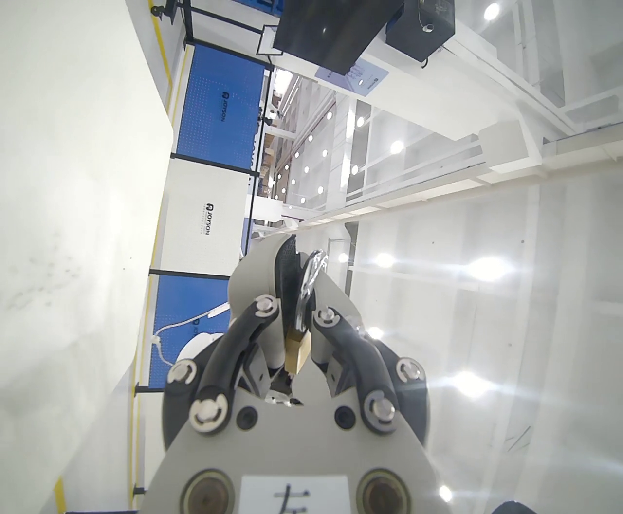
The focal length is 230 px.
1. Now determine: the spot at pixel column 229, row 214 or the spot at pixel column 269, row 25, which is farther from the camera?
spot at pixel column 229, row 214
2. What's farther from the viewpoint: the spot at pixel column 522, row 209 or the spot at pixel column 354, row 71?
spot at pixel column 522, row 209
3. Which one is closer to the lens, the spot at pixel column 365, row 168 or the spot at pixel column 377, row 57, in this image?
spot at pixel column 377, row 57
4. How far is the spot at pixel column 229, row 214 to the spot at pixel column 269, row 25? In centimetres, please.
206
5. Report the depth value at the spot at pixel column 525, row 203. In centimetres, please.
528
